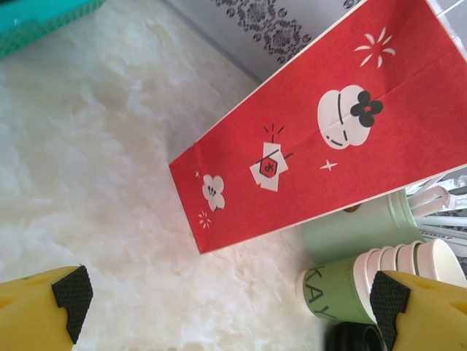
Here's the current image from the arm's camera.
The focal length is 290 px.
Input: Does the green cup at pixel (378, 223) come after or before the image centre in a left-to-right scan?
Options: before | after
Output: after
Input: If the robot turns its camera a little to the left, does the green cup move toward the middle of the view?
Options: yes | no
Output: no
